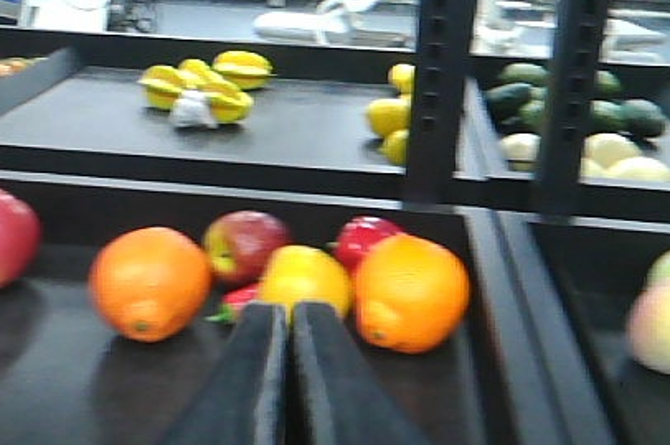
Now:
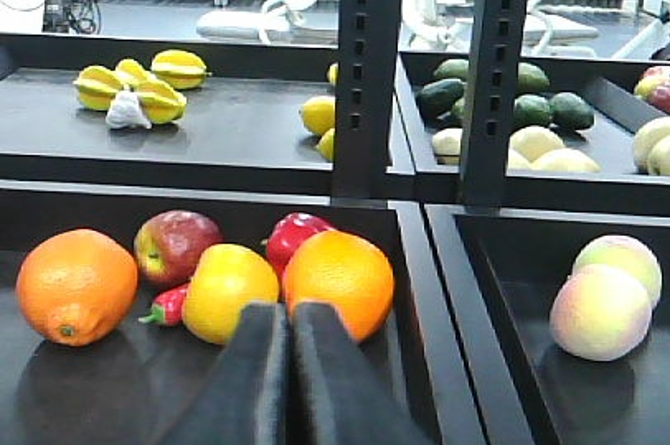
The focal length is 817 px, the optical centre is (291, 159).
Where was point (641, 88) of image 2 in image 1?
out of view
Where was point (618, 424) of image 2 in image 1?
out of view
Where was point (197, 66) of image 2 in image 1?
[260, 67]
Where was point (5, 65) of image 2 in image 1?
[73, 63]
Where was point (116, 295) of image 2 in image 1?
[188, 293]
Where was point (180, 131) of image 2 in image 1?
[245, 131]
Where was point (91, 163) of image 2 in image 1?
[160, 162]
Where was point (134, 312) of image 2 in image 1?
[205, 310]
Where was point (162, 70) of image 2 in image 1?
[225, 70]
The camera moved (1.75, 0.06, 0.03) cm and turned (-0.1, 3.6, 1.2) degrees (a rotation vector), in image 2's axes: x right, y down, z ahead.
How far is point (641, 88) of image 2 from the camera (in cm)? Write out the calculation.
In image 1: out of view, so can't triangulate
Depth ≈ 139.7 cm
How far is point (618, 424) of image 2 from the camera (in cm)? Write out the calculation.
In image 1: out of view, so can't triangulate
Depth ≈ 59.1 cm
